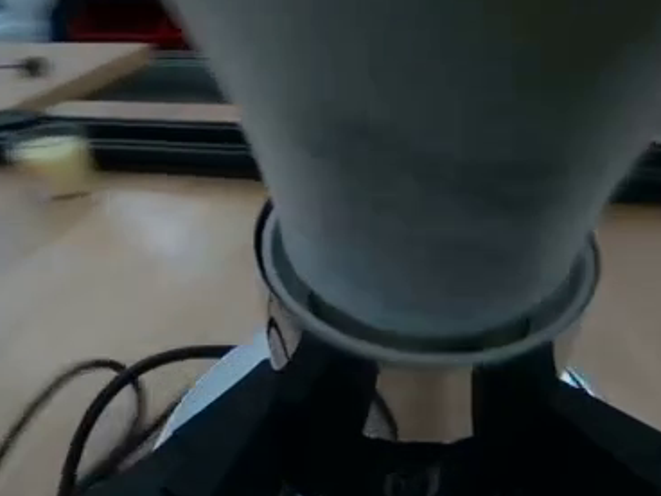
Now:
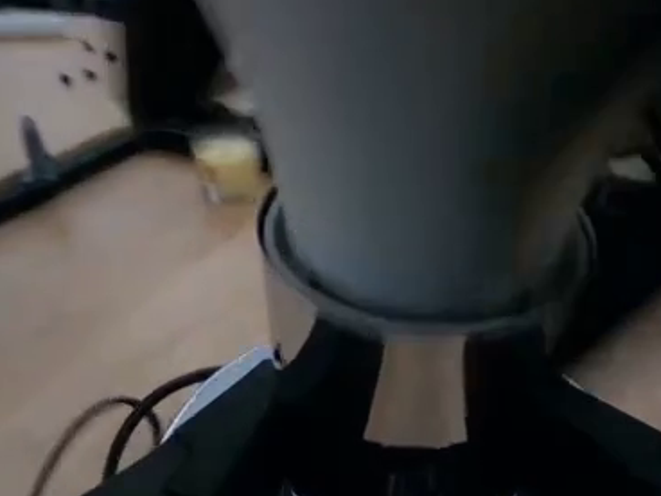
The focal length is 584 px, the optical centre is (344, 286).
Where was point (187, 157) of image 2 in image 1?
[4, 164]
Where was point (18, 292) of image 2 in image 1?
out of view
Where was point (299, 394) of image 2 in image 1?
on the gripper
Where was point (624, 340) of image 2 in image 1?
hidden
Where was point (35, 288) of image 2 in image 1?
out of view
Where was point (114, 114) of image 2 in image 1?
out of view
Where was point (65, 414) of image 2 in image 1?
out of view
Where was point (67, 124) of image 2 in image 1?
out of view
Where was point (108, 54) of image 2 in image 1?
out of view
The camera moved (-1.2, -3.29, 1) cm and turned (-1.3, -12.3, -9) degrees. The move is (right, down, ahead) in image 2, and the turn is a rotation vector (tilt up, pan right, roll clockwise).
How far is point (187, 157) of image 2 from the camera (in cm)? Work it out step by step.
In image 1: (4, 164)
Lens distortion: small
Without the rotation = (4, 164) rotated by (1.3, 12.3, 9) degrees = (175, 123)
Shift in y = 123 − 157 = -34 px
Pixels from centre = 123 − 286 = -163 px
Depth = (focal length × move down − pixels from centre × move ahead) / shift = (584 × (-3.29) − (-163) × 1) / (-34) = (-1921.36 − (-163)) / (-34) = -1758.36 / (-34) = 51.7 cm
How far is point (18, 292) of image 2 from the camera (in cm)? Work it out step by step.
In image 1: out of view, so can't triangulate
Estimated depth ≈ 36.5 cm
